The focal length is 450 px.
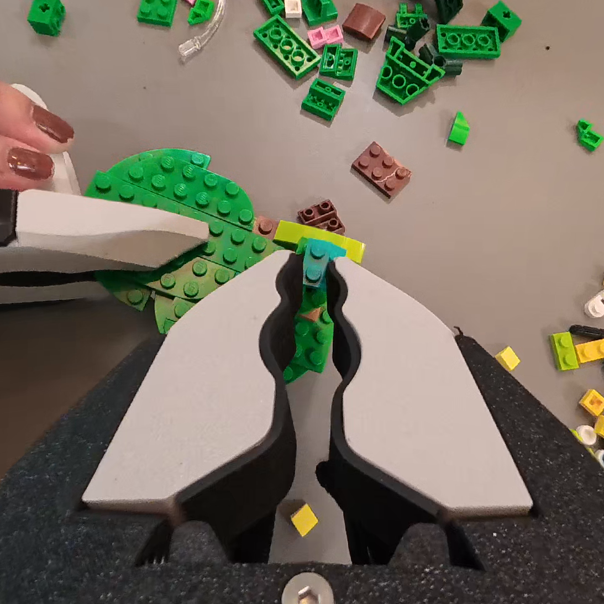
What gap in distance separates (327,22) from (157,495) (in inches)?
9.26

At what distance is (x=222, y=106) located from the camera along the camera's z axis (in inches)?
8.32

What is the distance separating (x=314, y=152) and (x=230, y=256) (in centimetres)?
8.4

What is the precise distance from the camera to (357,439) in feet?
0.238

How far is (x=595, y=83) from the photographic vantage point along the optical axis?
22.6cm

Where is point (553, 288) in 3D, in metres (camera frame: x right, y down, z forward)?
(0.116, -0.007, 0.202)

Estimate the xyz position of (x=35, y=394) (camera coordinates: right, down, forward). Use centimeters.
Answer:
(-10.6, 3.6, 18.1)

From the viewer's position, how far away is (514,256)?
0.671 feet

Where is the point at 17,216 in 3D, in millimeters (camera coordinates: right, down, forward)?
(-73, -22, 116)

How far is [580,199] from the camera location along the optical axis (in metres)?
0.212

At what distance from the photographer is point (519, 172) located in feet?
0.700

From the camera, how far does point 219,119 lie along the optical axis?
0.688 ft

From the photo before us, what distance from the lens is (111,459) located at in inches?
2.74

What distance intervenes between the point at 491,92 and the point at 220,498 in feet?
0.763

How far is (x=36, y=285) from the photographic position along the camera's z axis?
152 millimetres
